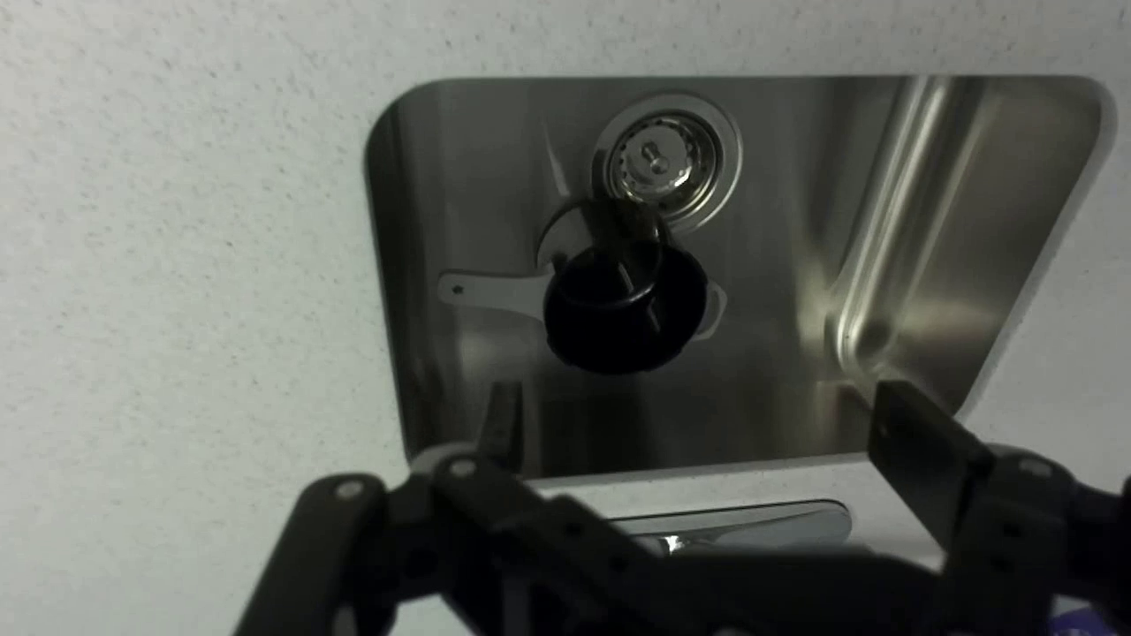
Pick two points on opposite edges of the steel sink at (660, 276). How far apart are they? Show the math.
Physical size ≈ 38.6 cm
Edge pixels: (382, 279), (1029, 274)
Size in the image = √((1029 − 382)² + (279 − 274)²) = 647 px
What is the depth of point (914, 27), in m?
0.29
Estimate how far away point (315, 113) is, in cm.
27.7
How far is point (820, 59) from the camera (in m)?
0.29
